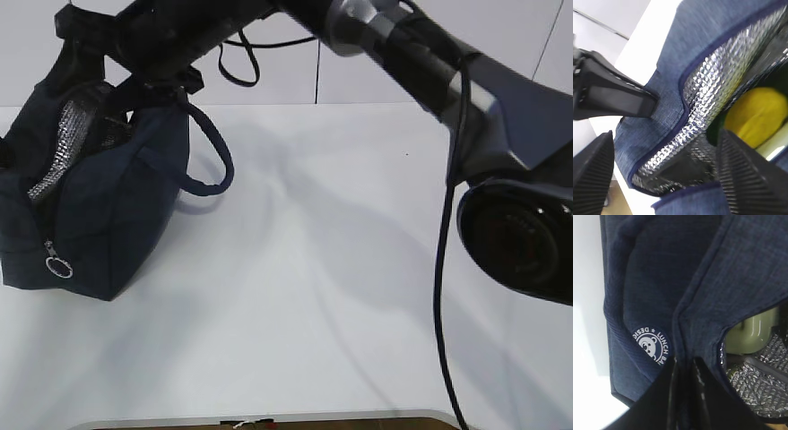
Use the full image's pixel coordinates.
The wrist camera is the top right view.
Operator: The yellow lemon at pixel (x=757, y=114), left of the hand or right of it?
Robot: Right.
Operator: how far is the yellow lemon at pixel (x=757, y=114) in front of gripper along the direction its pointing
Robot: Approx. 5.6 centimetres.
